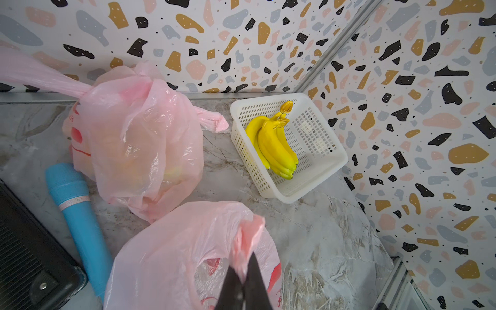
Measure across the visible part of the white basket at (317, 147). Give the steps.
Real size ≈ 26.3 cm
Edge pixels: (258, 97), (312, 189)
Apparent size = √((312 - 258)² + (189 - 97)²) = 107 px
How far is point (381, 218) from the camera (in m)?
0.66
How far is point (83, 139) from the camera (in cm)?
23.5
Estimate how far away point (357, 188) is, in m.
0.70
